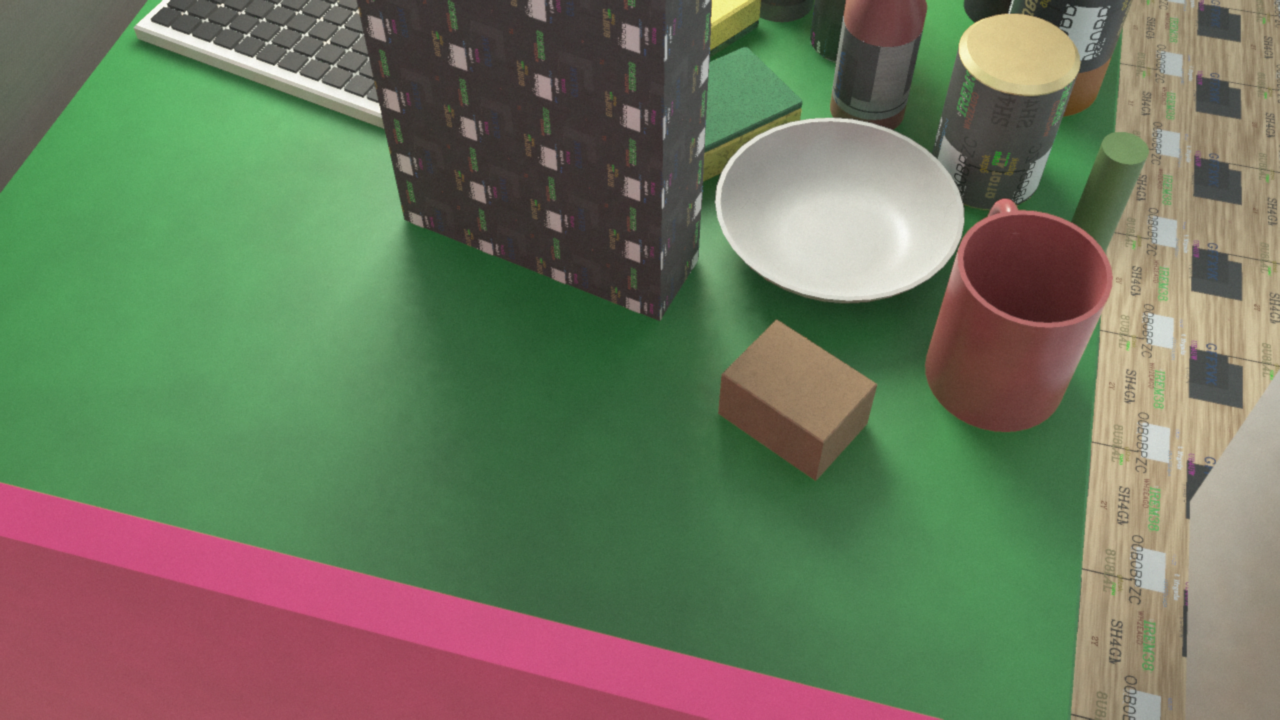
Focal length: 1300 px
[request] What depth would a depth sensor at the camera report for the spot at pixel [426, 68]?
[reply] 735 mm
[request] What depth would a depth sensor at the camera report for the cylinder located at [1110, 185]?
[reply] 787 mm
[request] What depth would a depth sensor at the camera report for the bowl located at [839, 210]?
[reply] 865 mm
[request] What depth would a depth sensor at the camera report for the can located at [1004, 107]?
[reply] 793 mm
[request] What depth would a depth sensor at the camera report for the mug located at [1003, 350]?
[reply] 707 mm
[request] What depth would a depth sensor at the camera report for the spot at pixel [558, 712]?
[reply] 467 mm
[request] Judging from the image, how far is the mug located at [1003, 350] from the cylinder located at [1110, 185]?
[reply] 155 mm
